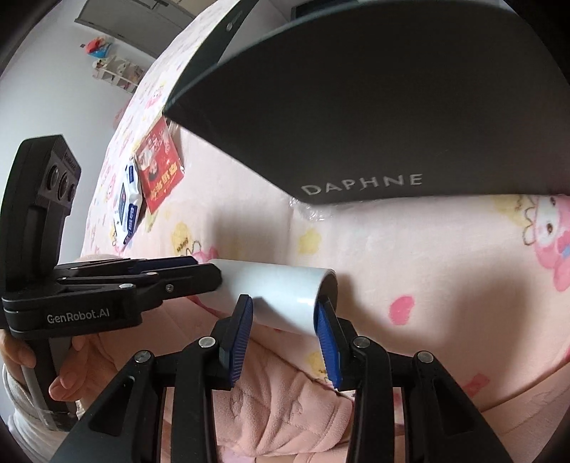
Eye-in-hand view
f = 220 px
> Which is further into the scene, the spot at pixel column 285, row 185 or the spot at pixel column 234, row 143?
spot at pixel column 285, row 185
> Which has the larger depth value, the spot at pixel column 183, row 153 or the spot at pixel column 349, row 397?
spot at pixel column 183, row 153
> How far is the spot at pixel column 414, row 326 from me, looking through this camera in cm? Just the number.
10.6
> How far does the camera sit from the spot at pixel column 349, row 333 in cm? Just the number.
8.3
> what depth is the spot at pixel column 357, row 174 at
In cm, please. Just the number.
10.0
